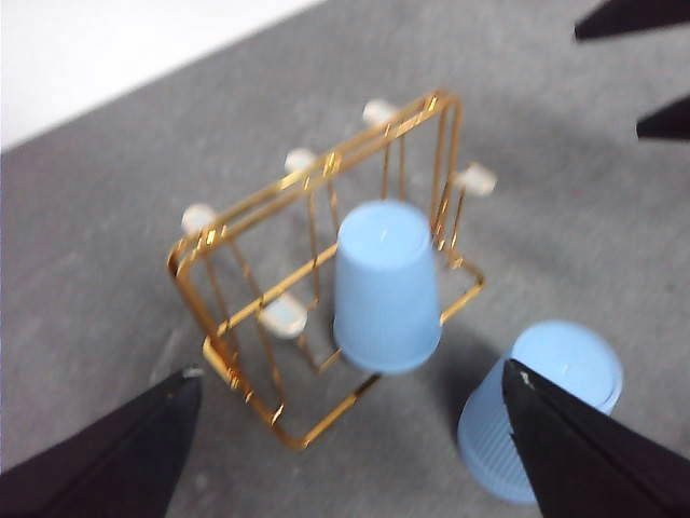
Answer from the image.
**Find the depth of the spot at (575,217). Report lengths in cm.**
About 49.7 cm.

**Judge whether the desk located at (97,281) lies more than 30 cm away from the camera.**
Yes.

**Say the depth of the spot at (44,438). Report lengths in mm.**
About 378 mm.

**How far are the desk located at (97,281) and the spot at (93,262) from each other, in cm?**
About 2.5 cm.

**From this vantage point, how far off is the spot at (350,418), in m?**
About 0.380 m.

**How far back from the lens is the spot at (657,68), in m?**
About 0.648 m.

